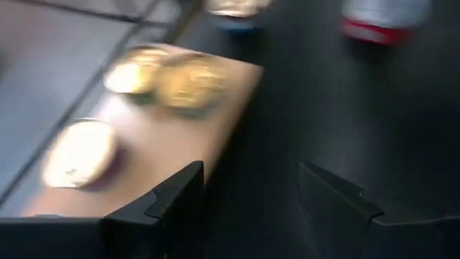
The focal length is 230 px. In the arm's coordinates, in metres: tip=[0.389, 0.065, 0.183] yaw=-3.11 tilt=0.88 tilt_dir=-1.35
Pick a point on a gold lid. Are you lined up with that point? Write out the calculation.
Gold lid: at (82, 151)
Where the gripper would land if lowered straight down: (277, 225)
Gap right in the picture ≈ -0.213 m
Gap up in the picture ≈ 0.075 m
Picture right, in the arm's axes = (cos(yaw), sin(yaw)) = (cos(-3.11), sin(-3.11)) = (-1.000, -0.032)
Picture up, in the arm's axes = (-sin(yaw), cos(yaw)) = (0.032, -1.000)
Move = gap right × picture right + gap up × picture up = -0.213 × (-1.000, -0.032) + 0.075 × (0.032, -1.000) = (0.215, -0.068) m
Target = tip + move = (0.389, 0.065) + (0.215, -0.068) = (0.604, -0.003) m
Length of the move = √(0.215² + (-0.068)²) = 0.225 m
Lined up (within 0.02 m)? 0.225 ≥ 0.02, so no
